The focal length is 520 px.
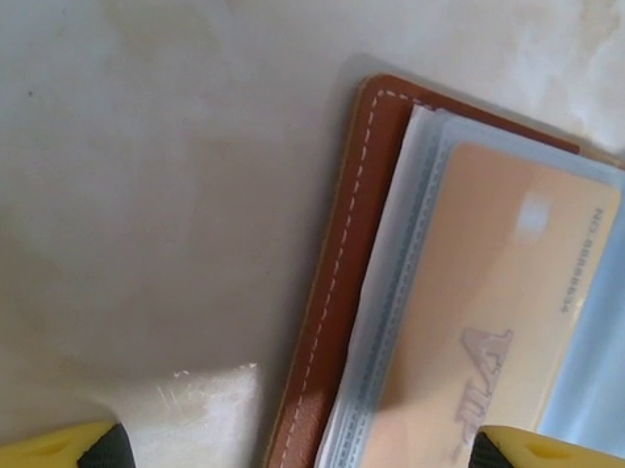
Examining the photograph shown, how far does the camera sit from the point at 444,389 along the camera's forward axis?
4.26 inches

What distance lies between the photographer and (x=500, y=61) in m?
0.107

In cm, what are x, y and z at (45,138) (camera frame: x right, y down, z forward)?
(-3.8, -1.4, 7.3)

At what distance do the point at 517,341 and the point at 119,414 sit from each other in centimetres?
8.4

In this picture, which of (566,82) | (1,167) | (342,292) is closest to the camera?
(1,167)

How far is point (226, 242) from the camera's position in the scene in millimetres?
90

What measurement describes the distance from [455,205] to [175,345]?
5.7 centimetres

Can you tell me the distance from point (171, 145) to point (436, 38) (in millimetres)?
53

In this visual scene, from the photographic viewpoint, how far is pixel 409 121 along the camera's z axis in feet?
0.303

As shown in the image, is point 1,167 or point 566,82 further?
point 566,82

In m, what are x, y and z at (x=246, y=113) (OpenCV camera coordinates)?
(-0.011, -0.020, 0.086)

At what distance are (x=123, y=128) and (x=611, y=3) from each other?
10.6 centimetres

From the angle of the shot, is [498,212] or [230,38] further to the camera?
[498,212]

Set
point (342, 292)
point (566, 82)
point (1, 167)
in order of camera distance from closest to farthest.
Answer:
point (1, 167), point (342, 292), point (566, 82)

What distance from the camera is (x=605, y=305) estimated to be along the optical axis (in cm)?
12.7

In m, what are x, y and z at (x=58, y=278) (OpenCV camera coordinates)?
(-0.040, 0.007, 0.079)

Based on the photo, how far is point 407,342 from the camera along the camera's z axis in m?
0.100

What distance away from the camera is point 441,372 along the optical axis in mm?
107

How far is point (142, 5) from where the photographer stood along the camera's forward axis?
75mm

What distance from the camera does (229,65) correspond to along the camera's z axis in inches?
3.26

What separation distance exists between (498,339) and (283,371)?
0.047 metres

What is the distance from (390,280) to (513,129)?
1.74 inches

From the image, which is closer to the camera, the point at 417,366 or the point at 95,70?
the point at 95,70
